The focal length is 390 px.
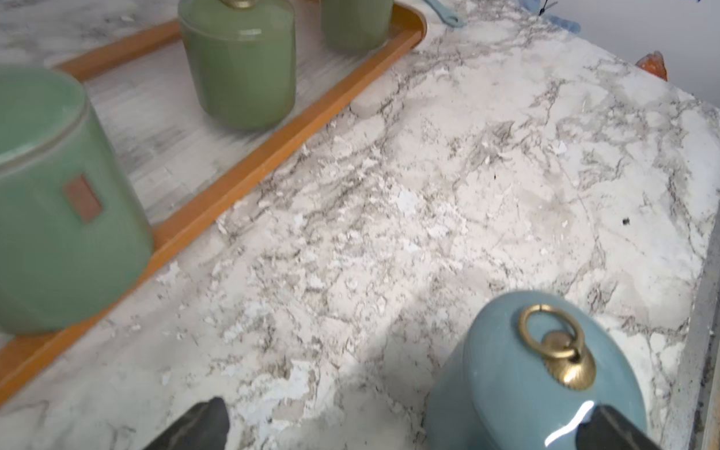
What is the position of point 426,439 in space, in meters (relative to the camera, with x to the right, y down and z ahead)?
(0.035, 0.102, 0.203)

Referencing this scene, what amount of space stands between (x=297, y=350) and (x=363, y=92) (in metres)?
0.25

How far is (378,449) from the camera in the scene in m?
0.20

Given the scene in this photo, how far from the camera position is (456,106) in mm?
391

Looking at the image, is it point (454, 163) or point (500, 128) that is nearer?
point (454, 163)

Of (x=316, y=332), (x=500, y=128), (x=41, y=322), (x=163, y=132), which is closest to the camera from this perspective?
(x=41, y=322)

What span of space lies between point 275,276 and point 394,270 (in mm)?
77

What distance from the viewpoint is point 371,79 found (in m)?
0.37

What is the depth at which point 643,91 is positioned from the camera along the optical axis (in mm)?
472

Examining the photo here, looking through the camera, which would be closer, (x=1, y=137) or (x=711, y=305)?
(x=1, y=137)

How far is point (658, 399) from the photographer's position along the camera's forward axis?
0.751 feet

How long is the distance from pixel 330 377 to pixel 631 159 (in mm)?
369

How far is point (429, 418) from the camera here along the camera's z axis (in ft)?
0.65

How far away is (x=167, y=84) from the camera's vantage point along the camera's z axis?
343 mm

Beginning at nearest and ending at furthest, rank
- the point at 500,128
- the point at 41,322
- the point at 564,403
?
the point at 564,403
the point at 41,322
the point at 500,128

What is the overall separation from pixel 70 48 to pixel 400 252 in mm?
345

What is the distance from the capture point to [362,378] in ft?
0.72

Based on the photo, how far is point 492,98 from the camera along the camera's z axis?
0.41 metres

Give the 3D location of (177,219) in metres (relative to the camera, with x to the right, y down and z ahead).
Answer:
(-0.106, -0.004, 0.242)

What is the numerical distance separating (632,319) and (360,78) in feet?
0.94

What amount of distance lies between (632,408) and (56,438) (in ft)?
0.80

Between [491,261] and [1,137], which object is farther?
[491,261]

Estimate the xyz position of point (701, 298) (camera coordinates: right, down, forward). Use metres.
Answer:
(0.281, 0.056, 0.295)
